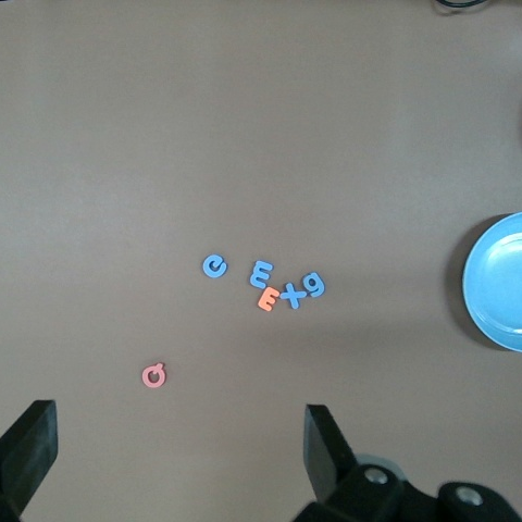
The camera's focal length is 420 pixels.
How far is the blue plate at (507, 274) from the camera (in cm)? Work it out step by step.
Physical size ≈ 18.0 cm
Edges: (507, 218), (507, 347)
Size in pixels = 347 - 218 = 129 px
Distance from the camera = focal length * physical size / size in pixels = 420 * 18.0 / 129 = 58.6 cm
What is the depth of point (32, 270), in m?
0.616
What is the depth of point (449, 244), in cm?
59.9
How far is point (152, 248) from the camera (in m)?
0.610
